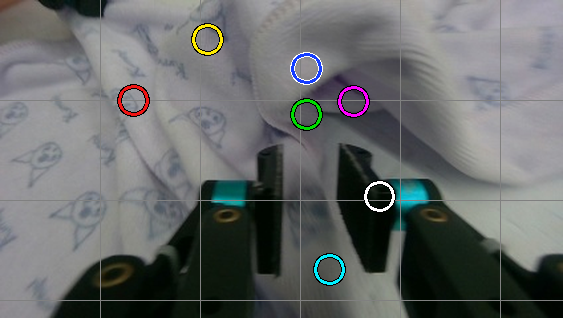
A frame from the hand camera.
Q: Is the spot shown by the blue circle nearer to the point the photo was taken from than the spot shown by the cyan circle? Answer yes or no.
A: yes
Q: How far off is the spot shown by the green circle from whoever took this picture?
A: roughly 11.6 cm
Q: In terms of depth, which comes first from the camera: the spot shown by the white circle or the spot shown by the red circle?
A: the spot shown by the white circle
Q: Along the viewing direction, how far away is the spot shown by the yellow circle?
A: roughly 13.2 cm
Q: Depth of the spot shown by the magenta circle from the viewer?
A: roughly 13.6 cm
